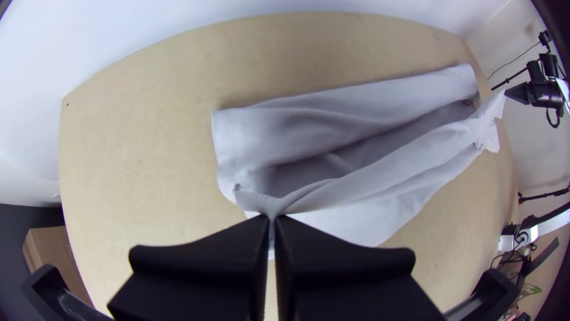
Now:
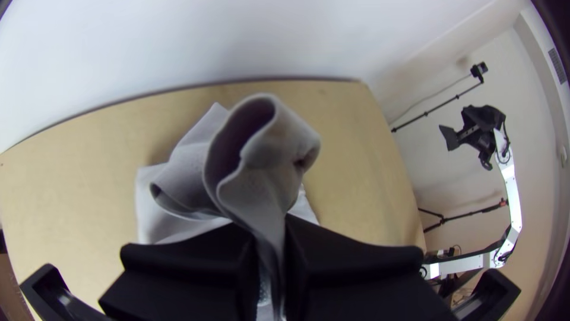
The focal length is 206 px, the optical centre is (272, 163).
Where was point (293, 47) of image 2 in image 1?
out of view
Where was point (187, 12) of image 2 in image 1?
out of view
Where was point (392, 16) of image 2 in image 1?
out of view
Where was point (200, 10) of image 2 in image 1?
out of view
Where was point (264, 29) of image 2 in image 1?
out of view
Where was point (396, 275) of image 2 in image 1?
on the gripper
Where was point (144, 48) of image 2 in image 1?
out of view
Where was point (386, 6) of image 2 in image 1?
out of view
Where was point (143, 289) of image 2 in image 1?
on the gripper
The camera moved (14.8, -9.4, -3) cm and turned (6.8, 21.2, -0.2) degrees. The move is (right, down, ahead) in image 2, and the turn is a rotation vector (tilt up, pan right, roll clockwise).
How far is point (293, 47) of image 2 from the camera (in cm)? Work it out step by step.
Match in image 1: out of view, so can't triangulate
Depth by eye ≈ 42.7 cm
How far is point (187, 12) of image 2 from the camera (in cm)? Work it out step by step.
Match in image 1: out of view, so can't triangulate
Depth by eye ≈ 22.3 cm
